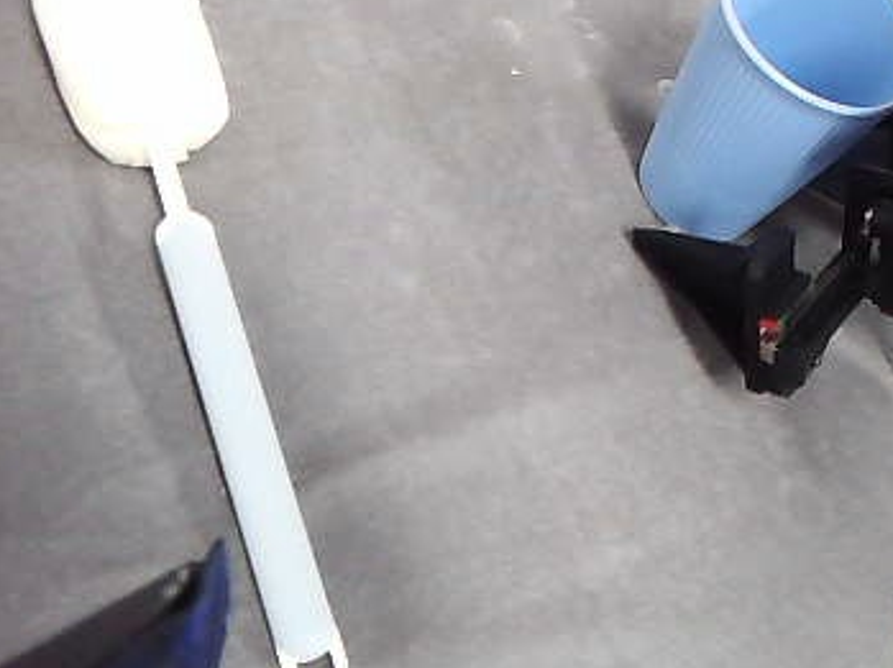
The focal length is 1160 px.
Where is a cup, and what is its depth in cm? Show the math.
Pixel: (771, 80)
Edge pixels: (685, 57), (862, 138)
Size in pixels = √((862 − 685)² + (138 − 57)²) = 195 px
Real size ≈ 7.1 cm
Distance from the camera = focal length × real size ÷ size in pixels = 1160 × 7.1 ÷ 195 = 42.2 cm
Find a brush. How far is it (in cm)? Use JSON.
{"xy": [223, 400], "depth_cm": 36.8}
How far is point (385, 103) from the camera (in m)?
0.475
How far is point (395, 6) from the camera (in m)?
0.503
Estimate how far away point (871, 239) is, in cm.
40.8
